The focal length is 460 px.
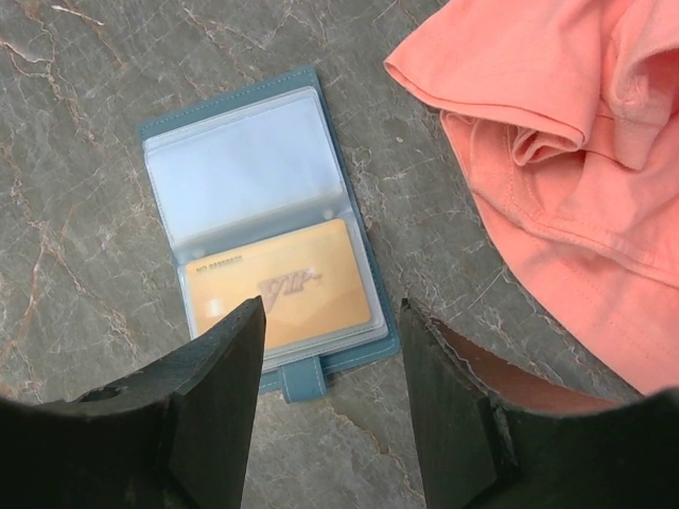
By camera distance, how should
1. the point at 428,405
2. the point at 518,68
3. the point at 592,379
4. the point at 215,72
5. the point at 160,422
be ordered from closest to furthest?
the point at 160,422, the point at 428,405, the point at 518,68, the point at 592,379, the point at 215,72

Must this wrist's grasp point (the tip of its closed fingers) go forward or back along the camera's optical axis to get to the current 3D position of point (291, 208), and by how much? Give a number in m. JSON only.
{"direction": "forward", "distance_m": 0.082}

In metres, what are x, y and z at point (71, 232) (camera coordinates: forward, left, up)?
(0.253, 0.149, 0.012)

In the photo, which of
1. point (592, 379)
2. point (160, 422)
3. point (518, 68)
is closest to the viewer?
point (160, 422)

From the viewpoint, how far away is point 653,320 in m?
0.23

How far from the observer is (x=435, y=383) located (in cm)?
9.6

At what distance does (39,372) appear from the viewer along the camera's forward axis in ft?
0.82

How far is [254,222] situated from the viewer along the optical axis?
23.3cm

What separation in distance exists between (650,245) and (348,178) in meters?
0.15

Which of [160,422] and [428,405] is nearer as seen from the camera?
[160,422]

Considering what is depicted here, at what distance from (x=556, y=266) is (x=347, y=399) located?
0.12 m

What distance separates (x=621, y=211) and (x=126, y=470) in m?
0.21

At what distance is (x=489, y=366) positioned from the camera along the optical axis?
89 mm

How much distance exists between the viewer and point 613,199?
0.662 feet

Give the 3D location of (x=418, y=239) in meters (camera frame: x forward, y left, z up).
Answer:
(0.241, -0.041, 0.008)

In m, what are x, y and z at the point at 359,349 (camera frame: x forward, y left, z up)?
(0.237, -0.010, -0.049)

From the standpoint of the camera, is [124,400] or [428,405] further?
[428,405]

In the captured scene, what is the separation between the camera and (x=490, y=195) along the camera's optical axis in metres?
0.23

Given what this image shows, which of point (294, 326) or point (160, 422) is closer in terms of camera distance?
point (160, 422)

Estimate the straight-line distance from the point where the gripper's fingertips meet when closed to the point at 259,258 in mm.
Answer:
90

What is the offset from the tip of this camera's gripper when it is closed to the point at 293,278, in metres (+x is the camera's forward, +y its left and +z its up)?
(0.079, 0.020, 0.005)

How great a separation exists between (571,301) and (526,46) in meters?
0.12

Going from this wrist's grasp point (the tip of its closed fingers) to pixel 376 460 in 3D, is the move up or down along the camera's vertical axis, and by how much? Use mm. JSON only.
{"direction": "down", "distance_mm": 89}

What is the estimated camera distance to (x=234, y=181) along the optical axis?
235mm

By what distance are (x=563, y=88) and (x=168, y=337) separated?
226 millimetres

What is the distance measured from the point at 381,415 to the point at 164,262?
141 mm

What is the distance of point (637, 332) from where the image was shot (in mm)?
227
